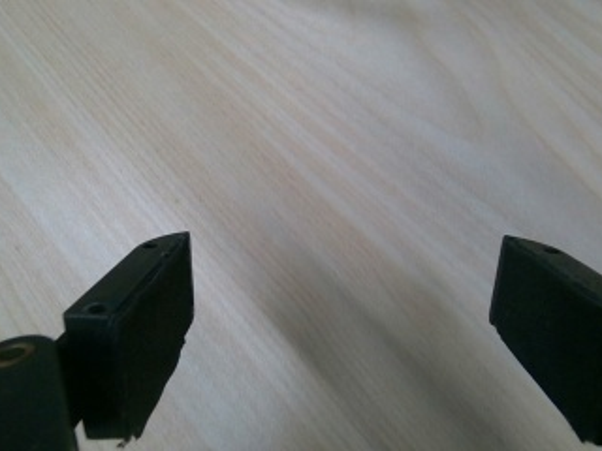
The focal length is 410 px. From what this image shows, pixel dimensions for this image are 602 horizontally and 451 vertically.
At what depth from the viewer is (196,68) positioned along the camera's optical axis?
148 mm

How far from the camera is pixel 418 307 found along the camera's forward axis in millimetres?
129

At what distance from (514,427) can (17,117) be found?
7.93 inches

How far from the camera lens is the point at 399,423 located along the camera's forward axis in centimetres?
12.5

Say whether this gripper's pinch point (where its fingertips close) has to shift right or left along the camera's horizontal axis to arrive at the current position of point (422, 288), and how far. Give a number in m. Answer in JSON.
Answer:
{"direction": "right", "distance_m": 0.029}

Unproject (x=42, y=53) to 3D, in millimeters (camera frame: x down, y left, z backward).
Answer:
(-66, 100, -157)

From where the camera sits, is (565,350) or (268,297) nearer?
(565,350)

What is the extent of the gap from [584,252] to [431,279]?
47 mm

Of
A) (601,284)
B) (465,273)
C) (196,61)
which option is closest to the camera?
(601,284)

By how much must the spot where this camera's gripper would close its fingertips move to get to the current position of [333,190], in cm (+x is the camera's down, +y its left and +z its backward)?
(-1.8, -0.2, -2.4)

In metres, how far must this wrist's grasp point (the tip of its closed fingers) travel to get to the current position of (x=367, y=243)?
0.024

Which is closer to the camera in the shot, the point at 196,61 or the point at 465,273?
the point at 465,273

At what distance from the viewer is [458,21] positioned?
140mm

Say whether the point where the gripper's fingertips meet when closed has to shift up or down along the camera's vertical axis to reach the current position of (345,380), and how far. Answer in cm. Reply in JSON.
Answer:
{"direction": "down", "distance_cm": 4.2}

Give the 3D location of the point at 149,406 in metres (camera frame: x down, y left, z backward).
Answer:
(0.032, 0.027, -0.072)

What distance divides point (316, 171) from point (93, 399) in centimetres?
9.5

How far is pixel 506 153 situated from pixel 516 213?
2.0 centimetres

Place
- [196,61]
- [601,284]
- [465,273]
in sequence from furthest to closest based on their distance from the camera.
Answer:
[196,61] > [465,273] > [601,284]

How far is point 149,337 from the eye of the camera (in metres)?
0.072

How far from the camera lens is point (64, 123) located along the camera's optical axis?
0.151 m

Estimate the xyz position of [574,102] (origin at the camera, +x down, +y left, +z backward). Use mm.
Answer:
(-40, -89, -131)

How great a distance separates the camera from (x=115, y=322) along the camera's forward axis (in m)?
0.062

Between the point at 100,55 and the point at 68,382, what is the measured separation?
0.435 ft

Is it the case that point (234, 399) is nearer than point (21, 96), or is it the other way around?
point (234, 399)

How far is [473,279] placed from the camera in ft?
0.419

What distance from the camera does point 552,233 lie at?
12.6cm

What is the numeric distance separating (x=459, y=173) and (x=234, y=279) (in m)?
0.082
